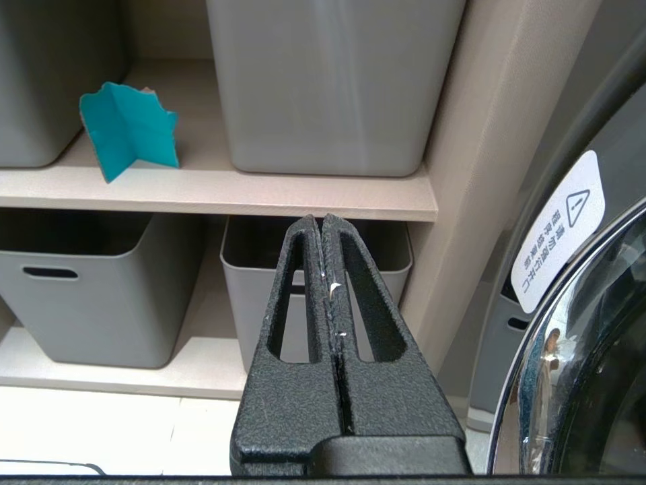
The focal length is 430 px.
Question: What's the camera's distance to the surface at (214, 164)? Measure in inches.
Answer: Approx. 21.5 in

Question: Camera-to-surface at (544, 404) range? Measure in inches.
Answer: Approx. 10.5 in

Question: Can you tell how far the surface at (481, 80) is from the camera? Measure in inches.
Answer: Approx. 15.4 in

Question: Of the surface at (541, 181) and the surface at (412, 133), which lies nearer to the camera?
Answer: The surface at (541, 181)

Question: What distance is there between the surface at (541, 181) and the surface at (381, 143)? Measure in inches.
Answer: Approx. 9.1 in

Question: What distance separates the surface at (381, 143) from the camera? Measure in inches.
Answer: Approx. 19.7 in

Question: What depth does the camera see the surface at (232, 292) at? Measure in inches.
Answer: Approx. 24.0 in

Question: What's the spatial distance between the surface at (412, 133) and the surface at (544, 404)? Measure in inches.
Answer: Approx. 12.2 in

